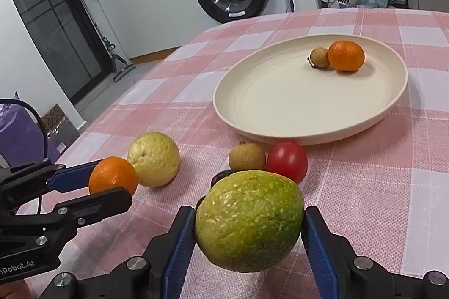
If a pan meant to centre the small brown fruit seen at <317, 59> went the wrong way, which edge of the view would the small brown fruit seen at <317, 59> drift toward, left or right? right
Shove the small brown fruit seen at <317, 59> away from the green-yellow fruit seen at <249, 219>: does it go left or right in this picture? right
